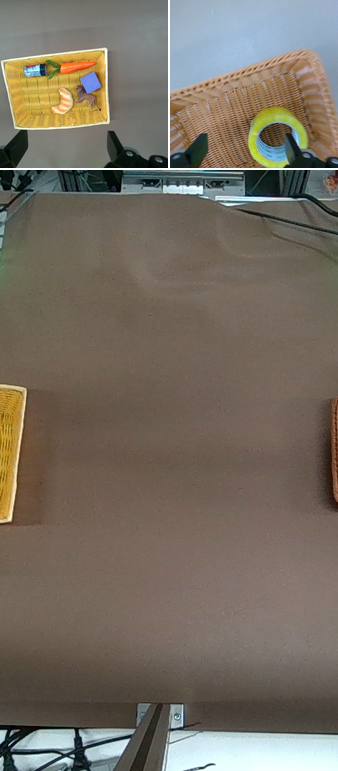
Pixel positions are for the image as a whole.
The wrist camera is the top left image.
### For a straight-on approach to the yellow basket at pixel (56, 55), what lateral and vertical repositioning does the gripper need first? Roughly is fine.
Left: 2 in and up: 5 in

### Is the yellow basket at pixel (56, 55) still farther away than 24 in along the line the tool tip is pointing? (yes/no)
No

